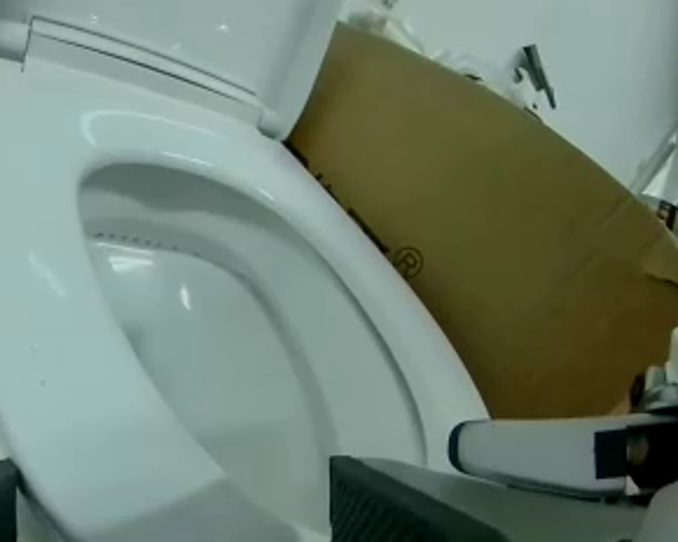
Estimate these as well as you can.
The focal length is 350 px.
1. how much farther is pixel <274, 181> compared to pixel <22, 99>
~24.8cm
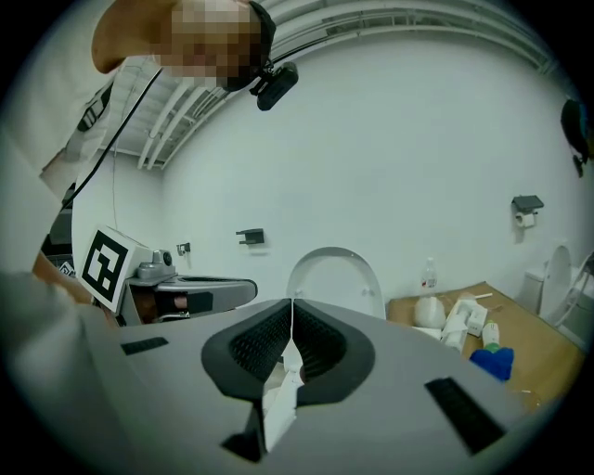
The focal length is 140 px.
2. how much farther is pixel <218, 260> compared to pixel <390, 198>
~55.7cm
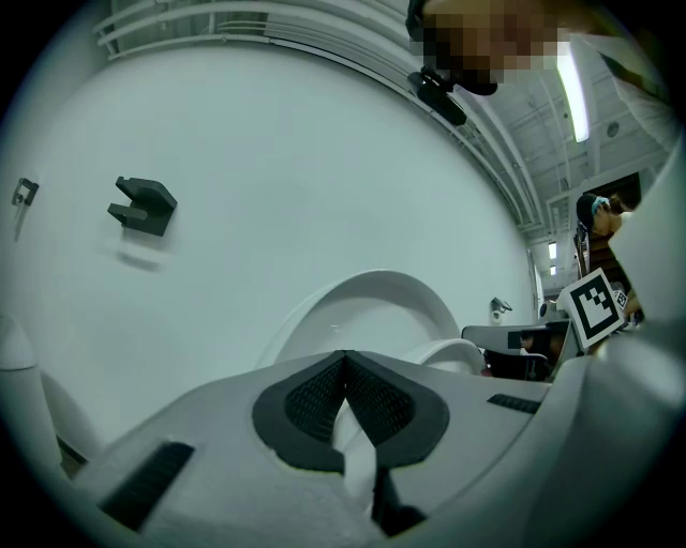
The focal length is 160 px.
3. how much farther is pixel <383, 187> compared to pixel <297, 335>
~38.0cm
